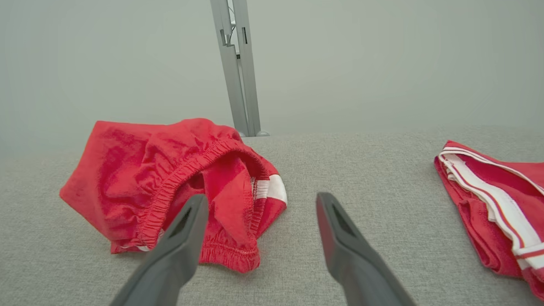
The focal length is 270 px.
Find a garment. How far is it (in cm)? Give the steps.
Pixel: (150, 165)
Endpoints: (73, 173), (286, 204)
Apparent size = √((286 - 73)² + (204 - 173)²) = 215 px
Real size ≈ 19.5 cm
Depth = focal length × real size / apparent size = 270 × 19.5 / 215 = 24.5 cm
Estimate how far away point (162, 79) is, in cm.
73.3
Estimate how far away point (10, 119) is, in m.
0.896
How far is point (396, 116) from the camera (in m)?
0.687
